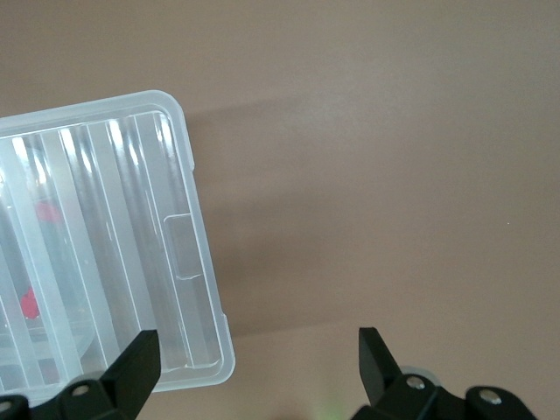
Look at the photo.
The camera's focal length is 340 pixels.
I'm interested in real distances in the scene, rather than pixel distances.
I'm wondering how far the point at (80, 43) is from the point at (53, 101).
Approx. 11.1 centimeters
What's the range from the camera to the point at (87, 96)?
Approx. 58.1 centimeters
Camera-to-point at (148, 41) range?
Approx. 56.2 centimeters
Along the viewing direction, how far away is the point at (274, 285)?
Approx. 63.7 centimeters
how about the point at (451, 324), is it farther than 40 centimeters from the camera
Write 1 for yes and 0 for no.
1
